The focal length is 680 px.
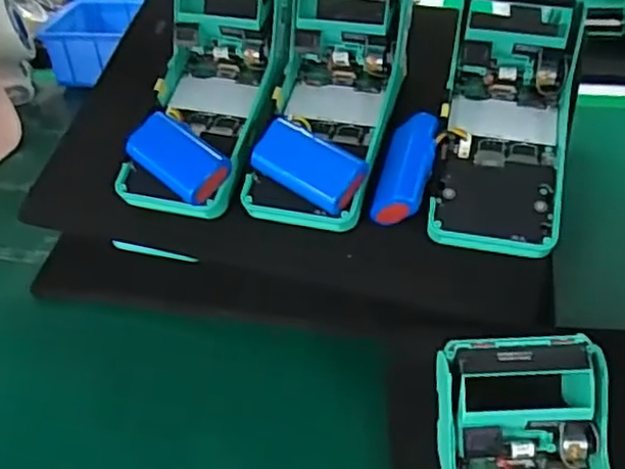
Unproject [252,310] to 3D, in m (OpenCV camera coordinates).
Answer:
(-0.041, 0.052, 0.464)

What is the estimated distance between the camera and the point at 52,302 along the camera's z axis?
475mm

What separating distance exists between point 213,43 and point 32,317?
230 millimetres

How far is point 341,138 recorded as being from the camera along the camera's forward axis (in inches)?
17.42

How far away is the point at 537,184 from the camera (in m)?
0.406

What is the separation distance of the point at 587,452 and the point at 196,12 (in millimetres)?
376

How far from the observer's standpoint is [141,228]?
19.06 inches

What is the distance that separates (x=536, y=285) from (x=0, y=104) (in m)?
0.454

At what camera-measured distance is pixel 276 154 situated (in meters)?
0.415

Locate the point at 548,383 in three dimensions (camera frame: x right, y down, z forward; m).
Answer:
(0.123, 0.077, 0.352)

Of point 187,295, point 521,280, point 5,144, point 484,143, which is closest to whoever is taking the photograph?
point 521,280

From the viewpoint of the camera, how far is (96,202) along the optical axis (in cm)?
48.5

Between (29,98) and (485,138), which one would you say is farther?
(29,98)

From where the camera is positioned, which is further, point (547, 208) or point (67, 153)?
point (67, 153)

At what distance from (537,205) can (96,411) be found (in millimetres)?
322

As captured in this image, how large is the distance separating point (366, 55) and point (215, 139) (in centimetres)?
11.4

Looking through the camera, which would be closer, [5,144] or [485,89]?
[485,89]

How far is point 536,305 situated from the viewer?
384mm

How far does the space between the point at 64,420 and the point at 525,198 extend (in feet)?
1.094

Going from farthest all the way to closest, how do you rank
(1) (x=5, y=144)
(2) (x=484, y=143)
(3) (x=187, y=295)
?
1. (1) (x=5, y=144)
2. (3) (x=187, y=295)
3. (2) (x=484, y=143)

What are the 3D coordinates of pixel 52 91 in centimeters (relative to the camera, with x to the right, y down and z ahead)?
(-25.2, -13.9, 66.3)

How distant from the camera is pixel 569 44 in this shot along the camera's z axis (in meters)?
0.421

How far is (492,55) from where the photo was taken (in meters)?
0.430
